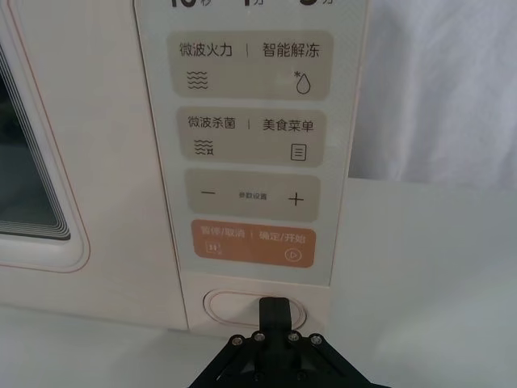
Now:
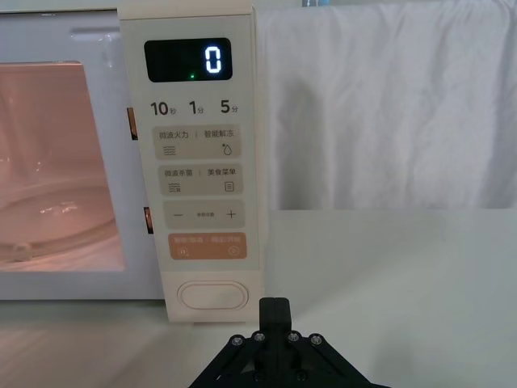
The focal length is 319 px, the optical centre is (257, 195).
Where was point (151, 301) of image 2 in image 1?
hidden
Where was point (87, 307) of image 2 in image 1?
hidden
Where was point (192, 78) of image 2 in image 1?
out of view
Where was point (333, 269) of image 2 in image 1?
[415, 270]
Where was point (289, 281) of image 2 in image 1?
[355, 282]
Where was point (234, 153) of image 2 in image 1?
[316, 90]
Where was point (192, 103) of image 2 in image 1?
out of view
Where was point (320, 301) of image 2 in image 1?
[400, 320]
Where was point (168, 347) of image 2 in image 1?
[187, 366]
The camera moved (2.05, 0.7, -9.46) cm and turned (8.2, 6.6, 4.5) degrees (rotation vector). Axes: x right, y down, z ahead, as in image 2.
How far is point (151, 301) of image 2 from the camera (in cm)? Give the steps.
In image 1: hidden, so can't triangulate
Depth by eye ≈ 31.1 cm
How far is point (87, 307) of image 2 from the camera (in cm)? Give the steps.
In image 1: hidden, so can't triangulate
Depth by eye ≈ 30.5 cm
